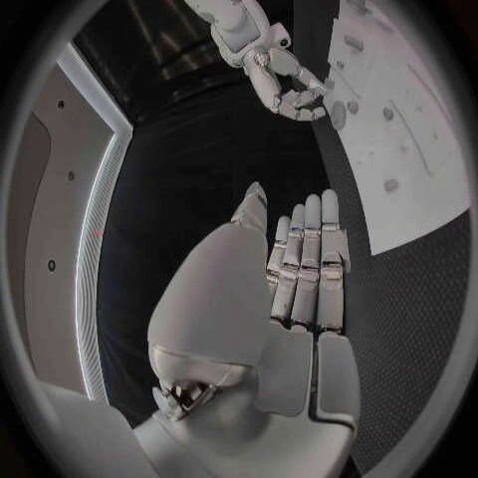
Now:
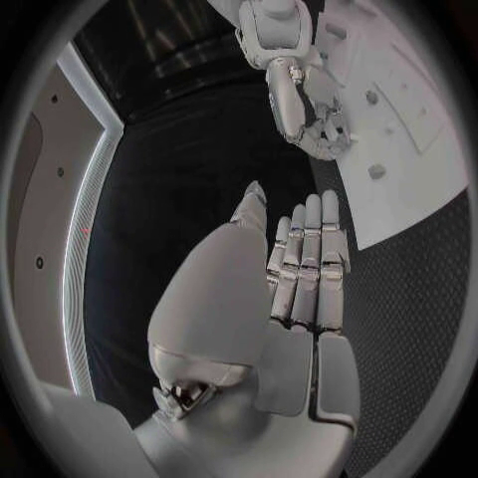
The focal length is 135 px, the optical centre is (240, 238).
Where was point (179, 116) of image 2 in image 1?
[188, 117]
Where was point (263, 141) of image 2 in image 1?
[274, 143]
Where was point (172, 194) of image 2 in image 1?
[185, 196]
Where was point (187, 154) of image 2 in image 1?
[198, 156]
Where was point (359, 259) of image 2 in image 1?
[372, 264]
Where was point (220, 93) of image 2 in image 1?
[229, 93]
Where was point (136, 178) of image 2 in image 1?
[147, 180]
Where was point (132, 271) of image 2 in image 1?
[146, 273]
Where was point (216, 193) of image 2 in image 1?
[229, 195]
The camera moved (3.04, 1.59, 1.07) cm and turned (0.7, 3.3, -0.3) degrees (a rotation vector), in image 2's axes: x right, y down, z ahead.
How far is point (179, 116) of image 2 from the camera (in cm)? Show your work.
Match in image 1: (188, 117)
Lens distortion: too large to triangulate
Estimated depth ≈ 97.9 cm
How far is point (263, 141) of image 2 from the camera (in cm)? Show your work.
Match in image 1: (274, 143)
Lens distortion: too large to triangulate
Estimated depth ≈ 79.2 cm
